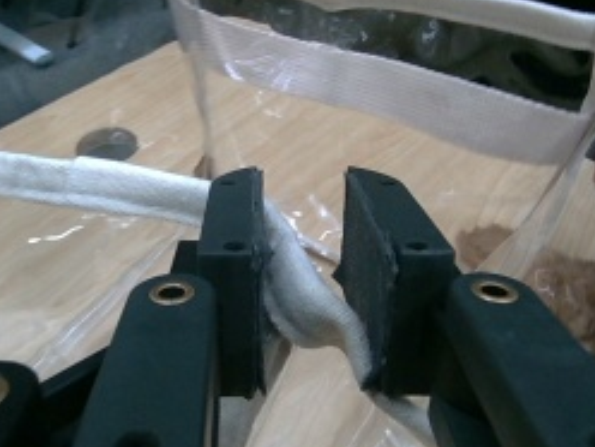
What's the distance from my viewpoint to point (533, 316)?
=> The camera sees point (533, 316) at a depth of 7.4 cm.
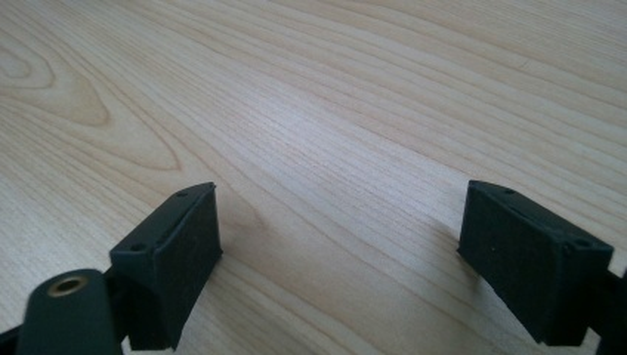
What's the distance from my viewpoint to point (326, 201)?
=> The camera sees point (326, 201) at a depth of 11.2 cm.
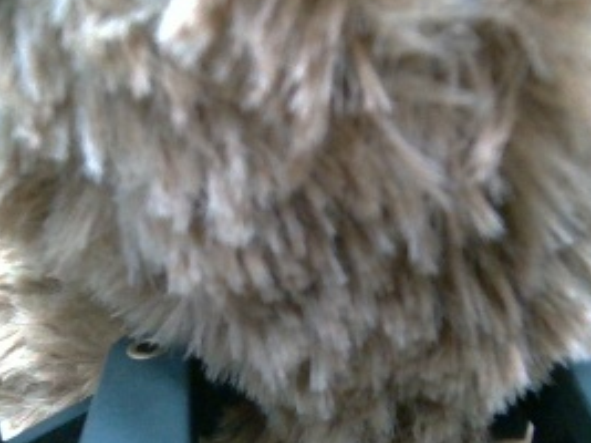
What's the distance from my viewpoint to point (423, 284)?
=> The camera sees point (423, 284) at a depth of 5.8 cm.
